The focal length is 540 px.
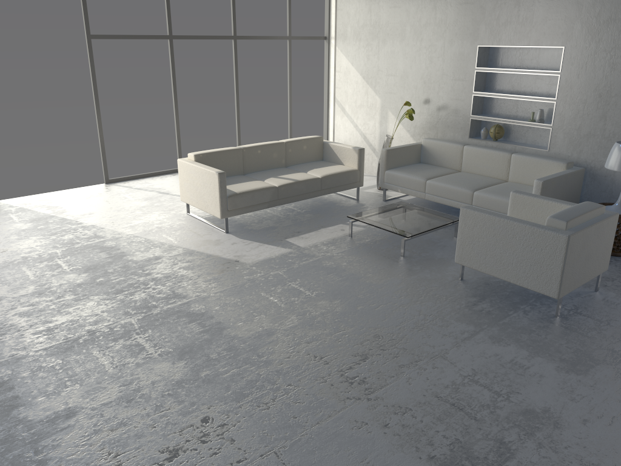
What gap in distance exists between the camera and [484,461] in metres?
2.34

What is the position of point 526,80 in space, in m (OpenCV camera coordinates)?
(2.24, -1.59, 5.60)

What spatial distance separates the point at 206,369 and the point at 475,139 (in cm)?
423

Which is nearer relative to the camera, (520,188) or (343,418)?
(343,418)

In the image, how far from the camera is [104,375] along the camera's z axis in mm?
2932

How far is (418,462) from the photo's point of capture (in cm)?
234

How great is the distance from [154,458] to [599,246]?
10.2 ft

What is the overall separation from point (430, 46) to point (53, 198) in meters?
4.66

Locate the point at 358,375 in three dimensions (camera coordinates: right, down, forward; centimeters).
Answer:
(26, 78, 294)

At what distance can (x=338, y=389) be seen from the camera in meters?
2.82

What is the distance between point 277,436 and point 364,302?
4.76ft

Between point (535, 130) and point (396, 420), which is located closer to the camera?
point (396, 420)

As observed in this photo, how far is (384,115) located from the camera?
6895mm

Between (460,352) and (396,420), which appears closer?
(396,420)

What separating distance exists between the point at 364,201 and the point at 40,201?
365cm

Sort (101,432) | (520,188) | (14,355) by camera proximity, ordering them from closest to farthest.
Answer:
1. (101,432)
2. (14,355)
3. (520,188)

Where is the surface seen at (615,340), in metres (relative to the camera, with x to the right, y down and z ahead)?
(1.87, 0.66, 3.30)

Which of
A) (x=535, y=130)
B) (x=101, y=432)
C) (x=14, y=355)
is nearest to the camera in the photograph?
(x=101, y=432)

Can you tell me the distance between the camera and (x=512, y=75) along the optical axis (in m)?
5.70

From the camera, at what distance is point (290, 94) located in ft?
27.1

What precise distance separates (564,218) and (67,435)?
10.1ft

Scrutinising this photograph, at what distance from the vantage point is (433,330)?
11.2ft

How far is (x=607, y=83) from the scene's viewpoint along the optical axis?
481 cm
